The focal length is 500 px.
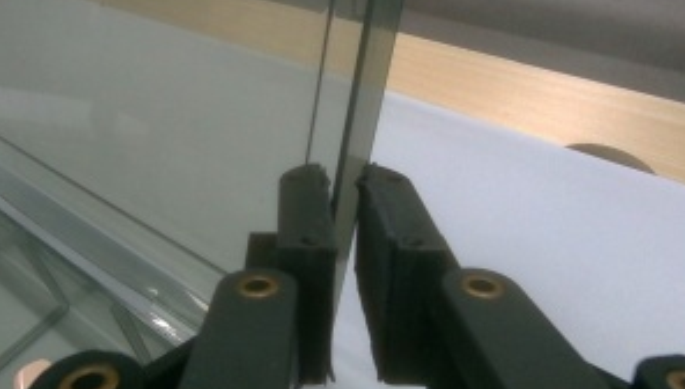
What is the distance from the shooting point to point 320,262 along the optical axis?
75 millimetres

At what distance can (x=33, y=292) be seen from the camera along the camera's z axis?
17.8cm

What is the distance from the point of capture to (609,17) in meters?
1.756

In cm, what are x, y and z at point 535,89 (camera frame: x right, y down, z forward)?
(11.4, -6.3, 30.8)

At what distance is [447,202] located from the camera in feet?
0.702

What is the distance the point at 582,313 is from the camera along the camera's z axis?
17.7cm

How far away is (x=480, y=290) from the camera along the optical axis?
0.072 m

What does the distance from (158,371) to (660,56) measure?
6.037ft

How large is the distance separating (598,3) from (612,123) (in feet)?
6.024

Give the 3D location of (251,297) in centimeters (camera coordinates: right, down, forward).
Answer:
(-1.2, 1.3, 6.6)

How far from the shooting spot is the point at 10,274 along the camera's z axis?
0.603 feet

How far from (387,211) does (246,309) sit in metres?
0.032

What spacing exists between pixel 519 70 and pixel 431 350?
0.925ft

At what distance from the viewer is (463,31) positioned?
5.631 ft

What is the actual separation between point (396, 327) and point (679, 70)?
1765 millimetres

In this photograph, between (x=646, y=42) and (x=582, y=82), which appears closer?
(x=582, y=82)

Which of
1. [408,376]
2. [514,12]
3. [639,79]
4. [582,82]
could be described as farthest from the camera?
[514,12]

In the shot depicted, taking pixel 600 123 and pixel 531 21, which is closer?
pixel 600 123

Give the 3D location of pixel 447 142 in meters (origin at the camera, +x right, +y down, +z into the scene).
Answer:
(0.049, -0.025, 0.241)

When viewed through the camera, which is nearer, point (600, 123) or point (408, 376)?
point (408, 376)

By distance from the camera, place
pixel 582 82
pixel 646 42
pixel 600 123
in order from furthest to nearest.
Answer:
pixel 646 42 → pixel 582 82 → pixel 600 123

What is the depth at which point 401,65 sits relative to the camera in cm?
33.1

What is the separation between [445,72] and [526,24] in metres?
1.597
